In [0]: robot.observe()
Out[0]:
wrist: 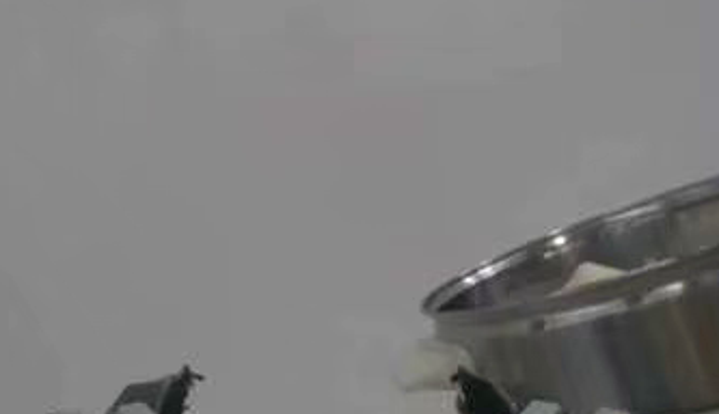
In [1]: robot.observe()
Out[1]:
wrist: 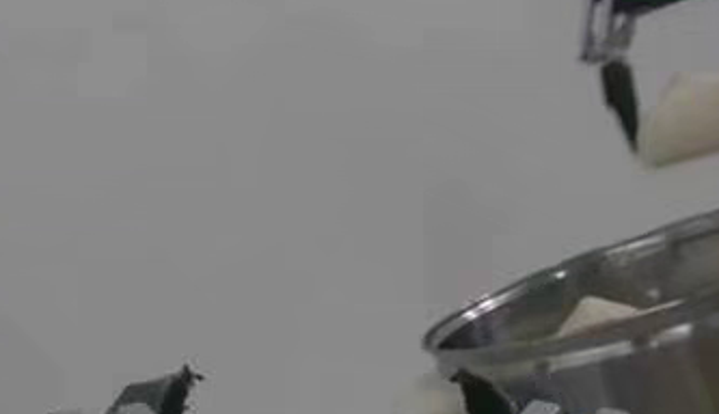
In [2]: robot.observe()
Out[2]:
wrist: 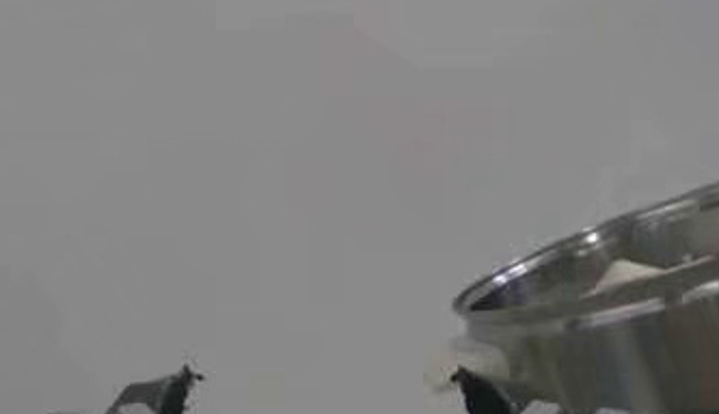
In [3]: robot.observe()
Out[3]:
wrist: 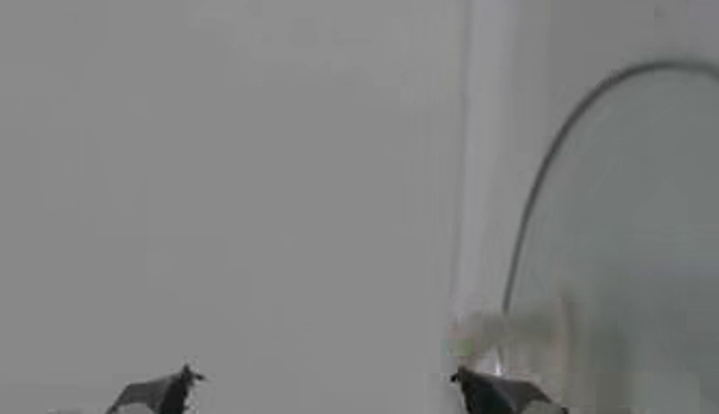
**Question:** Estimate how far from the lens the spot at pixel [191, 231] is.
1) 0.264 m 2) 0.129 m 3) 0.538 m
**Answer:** 3

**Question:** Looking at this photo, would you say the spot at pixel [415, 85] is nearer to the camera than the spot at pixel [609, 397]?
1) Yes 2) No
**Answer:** 2

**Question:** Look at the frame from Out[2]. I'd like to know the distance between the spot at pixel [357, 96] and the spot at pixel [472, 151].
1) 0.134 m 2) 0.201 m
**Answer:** 1

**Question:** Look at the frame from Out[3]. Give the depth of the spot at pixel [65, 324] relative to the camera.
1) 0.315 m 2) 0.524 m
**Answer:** 2

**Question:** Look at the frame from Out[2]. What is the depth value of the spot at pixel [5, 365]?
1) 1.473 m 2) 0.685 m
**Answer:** 2

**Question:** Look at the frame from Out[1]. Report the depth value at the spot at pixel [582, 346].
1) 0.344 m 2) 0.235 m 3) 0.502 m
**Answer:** 1

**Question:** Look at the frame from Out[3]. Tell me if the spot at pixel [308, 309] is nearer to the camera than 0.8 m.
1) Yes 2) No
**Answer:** 1

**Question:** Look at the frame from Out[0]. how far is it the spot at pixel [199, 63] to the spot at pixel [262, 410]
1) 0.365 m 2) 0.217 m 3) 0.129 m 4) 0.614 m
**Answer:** 1

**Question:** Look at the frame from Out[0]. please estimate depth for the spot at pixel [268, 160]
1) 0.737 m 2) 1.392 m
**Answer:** 1

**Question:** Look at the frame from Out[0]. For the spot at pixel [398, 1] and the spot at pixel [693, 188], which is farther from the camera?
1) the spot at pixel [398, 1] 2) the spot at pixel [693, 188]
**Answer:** 1

